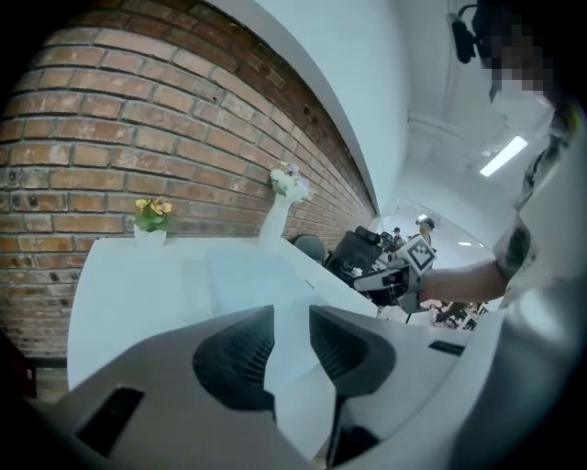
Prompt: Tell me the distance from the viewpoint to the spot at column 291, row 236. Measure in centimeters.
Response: approx. 89 centimeters

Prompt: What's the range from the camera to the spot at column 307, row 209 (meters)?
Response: approx. 0.88 meters

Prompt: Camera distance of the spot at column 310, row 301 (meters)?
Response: approx. 0.41 meters

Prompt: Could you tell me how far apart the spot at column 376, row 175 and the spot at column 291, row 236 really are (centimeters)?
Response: approx. 108 centimeters

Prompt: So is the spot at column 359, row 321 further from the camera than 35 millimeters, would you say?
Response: yes

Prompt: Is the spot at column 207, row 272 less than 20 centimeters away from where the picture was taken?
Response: no

